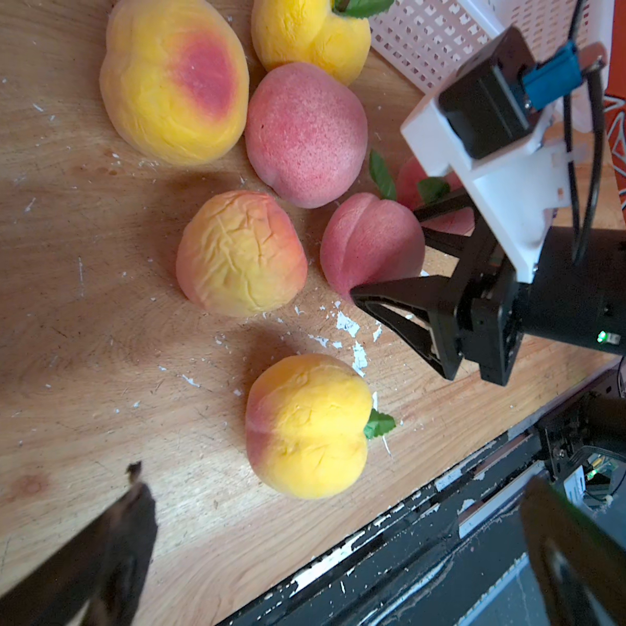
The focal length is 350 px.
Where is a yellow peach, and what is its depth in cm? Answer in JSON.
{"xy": [239, 262], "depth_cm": 17.9}
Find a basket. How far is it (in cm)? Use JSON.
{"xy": [427, 35], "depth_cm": 27.5}
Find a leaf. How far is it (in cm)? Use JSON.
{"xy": [378, 426], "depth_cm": 22.4}
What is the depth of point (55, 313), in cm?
19.0
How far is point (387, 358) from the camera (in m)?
0.299
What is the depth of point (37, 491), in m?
0.180
